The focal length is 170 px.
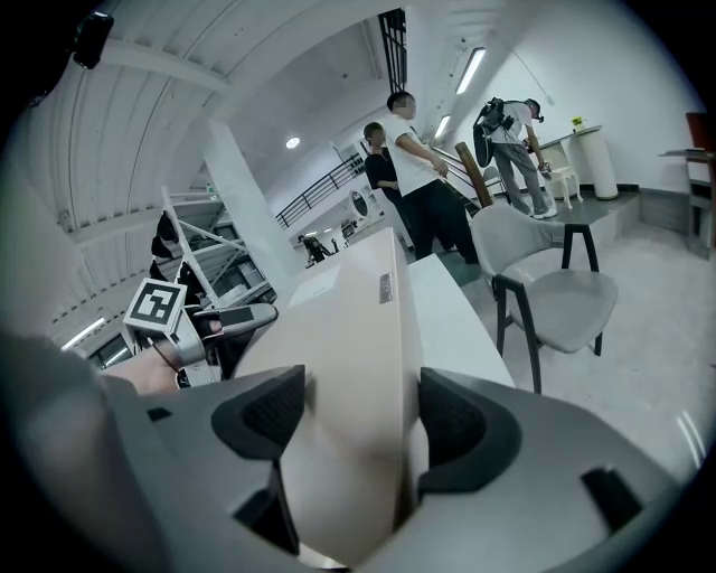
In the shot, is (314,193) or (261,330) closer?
(261,330)

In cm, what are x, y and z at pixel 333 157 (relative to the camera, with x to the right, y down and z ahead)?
(-114.4, -514.5, 574.7)

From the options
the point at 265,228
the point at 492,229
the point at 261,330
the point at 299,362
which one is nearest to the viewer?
the point at 299,362

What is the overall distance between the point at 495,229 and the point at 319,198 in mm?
7032

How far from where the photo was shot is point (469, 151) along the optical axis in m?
2.023

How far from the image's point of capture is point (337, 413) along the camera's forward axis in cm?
7.4

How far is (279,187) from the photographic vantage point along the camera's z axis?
5946mm

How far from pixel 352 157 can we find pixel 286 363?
7.713 meters

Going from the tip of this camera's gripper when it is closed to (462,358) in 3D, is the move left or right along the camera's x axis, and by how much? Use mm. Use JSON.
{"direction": "right", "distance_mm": 122}

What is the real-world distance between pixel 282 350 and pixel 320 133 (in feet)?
25.999

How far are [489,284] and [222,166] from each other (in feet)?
6.412

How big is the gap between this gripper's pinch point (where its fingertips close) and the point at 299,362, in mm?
53

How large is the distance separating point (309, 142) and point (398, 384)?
7963 mm

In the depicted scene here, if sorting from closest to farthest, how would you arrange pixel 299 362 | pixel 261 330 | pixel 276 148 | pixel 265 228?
1. pixel 299 362
2. pixel 261 330
3. pixel 265 228
4. pixel 276 148

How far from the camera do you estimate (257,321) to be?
0.201 metres

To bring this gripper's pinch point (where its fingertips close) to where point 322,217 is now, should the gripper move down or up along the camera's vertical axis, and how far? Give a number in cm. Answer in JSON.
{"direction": "up", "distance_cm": 284.1}

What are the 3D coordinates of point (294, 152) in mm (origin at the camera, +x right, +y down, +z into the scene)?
(-2664, -5239, 5365)

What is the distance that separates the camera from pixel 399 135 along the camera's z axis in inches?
39.83

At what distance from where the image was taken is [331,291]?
0.536 ft

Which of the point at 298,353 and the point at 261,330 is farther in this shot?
the point at 261,330

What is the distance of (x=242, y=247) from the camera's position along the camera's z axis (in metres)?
1.204

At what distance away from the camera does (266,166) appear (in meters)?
5.402

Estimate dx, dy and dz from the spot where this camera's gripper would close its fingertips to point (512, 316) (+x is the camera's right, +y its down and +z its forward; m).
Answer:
(0.613, 0.069, 0.437)

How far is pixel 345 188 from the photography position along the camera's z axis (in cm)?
608.6

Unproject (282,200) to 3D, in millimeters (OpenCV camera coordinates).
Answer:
(-3341, -3552, 6230)

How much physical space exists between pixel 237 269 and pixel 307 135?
5.810m

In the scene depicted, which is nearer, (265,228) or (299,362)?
(299,362)
